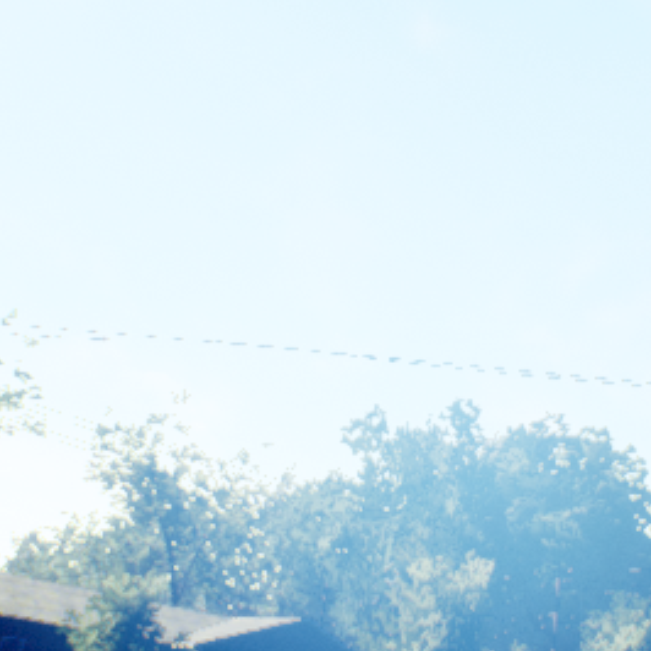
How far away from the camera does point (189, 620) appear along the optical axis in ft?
150

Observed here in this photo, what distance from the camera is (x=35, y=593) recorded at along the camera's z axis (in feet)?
139

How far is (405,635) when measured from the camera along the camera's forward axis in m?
16.6

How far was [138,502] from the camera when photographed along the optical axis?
235 feet

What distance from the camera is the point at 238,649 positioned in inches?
1518

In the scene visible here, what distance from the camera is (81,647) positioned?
24095 millimetres
